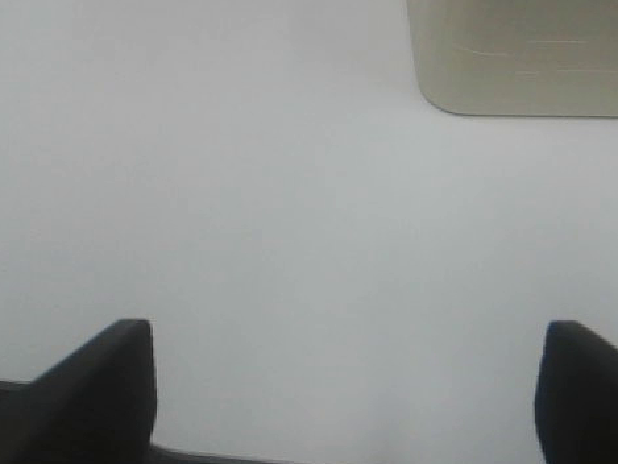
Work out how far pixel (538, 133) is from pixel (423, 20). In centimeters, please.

11.6 centimeters.

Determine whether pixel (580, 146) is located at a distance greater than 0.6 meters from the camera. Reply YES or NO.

NO.

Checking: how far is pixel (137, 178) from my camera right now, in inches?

16.9 inches.

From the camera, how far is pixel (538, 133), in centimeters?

44.7 centimeters.

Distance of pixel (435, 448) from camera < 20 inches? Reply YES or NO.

YES.

